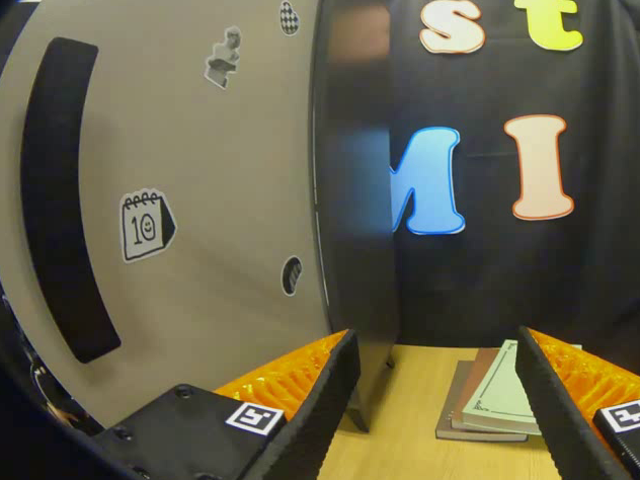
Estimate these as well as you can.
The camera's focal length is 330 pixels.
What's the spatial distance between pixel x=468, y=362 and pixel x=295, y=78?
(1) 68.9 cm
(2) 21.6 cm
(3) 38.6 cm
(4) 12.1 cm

1

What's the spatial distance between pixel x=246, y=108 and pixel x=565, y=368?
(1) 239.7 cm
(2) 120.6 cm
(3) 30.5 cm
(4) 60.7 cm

3

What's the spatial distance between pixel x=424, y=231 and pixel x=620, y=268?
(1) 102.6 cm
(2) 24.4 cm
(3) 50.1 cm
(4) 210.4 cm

3

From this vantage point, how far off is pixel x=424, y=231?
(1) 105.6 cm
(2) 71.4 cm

2

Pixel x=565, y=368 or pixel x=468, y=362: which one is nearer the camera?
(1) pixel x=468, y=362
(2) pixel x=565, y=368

2

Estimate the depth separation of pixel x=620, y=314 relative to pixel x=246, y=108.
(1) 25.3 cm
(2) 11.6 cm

1

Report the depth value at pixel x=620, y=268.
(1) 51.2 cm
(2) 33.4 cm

1

